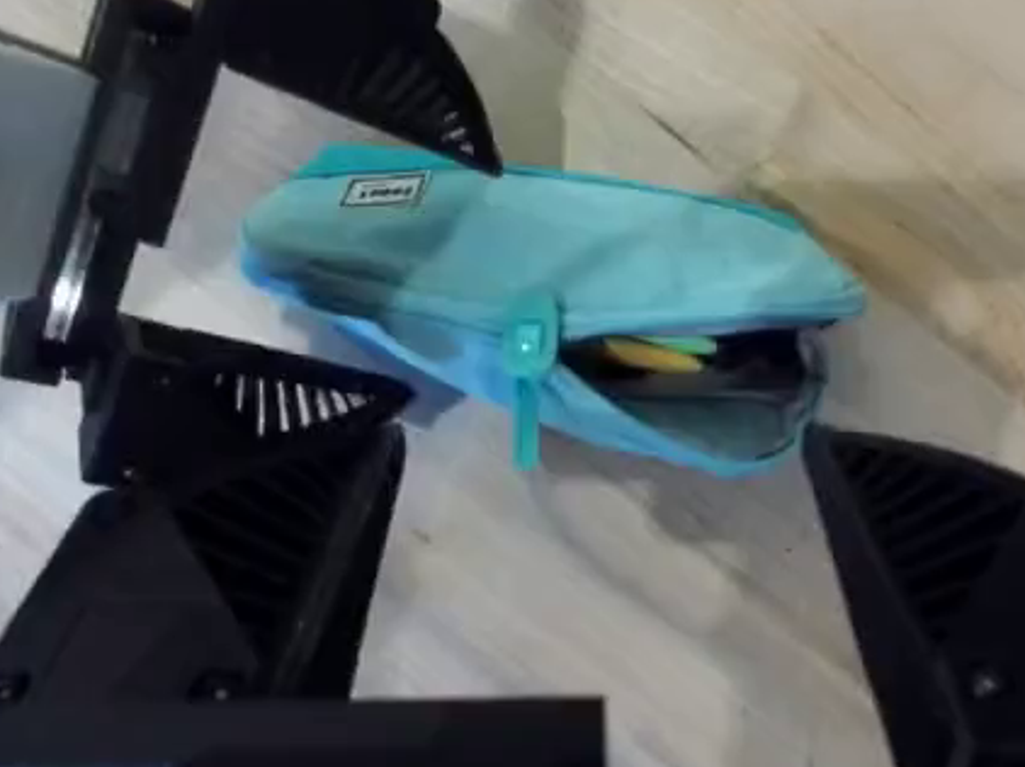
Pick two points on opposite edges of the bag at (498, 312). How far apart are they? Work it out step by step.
Real span: about 20.9 cm
Edge pixels: (251, 278), (821, 358)
Span in pixels = sqrt((821 - 251)^2 + (358 - 278)^2) = 576 px
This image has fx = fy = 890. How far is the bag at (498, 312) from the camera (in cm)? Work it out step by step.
Depth = focal length * real span / span in pixels = 890 * 20.9 / 576 = 32.3 cm
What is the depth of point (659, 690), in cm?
40.6
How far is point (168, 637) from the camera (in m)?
0.116
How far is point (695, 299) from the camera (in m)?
0.290
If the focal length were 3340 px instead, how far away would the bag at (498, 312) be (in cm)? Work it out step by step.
Depth = focal length * real span / span in pixels = 3340 * 20.9 / 576 = 121.2 cm
